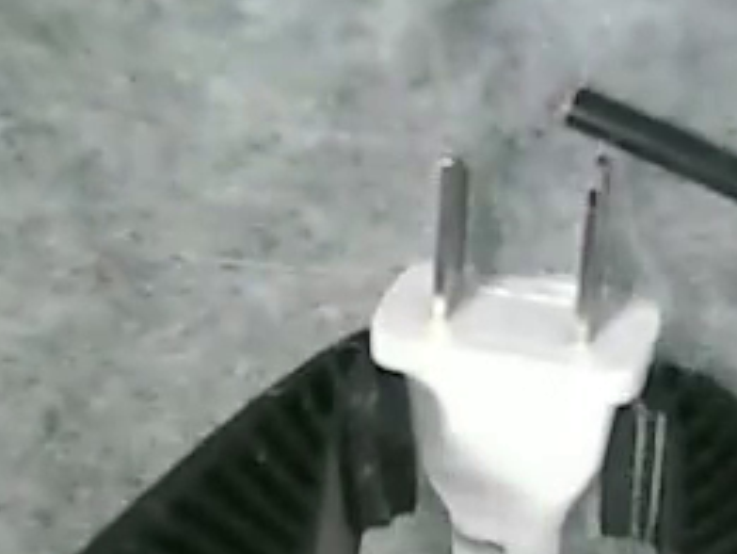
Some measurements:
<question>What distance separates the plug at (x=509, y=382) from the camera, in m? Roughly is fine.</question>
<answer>0.11 m</answer>
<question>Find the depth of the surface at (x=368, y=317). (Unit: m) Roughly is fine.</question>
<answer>0.13 m</answer>
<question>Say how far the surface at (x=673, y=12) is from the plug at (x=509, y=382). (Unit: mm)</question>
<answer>35 mm</answer>
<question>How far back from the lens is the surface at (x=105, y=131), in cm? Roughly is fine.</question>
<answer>12 cm</answer>
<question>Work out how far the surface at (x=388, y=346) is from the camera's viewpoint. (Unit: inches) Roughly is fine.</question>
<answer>5 in</answer>
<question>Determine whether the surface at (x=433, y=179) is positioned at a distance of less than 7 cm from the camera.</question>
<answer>no</answer>
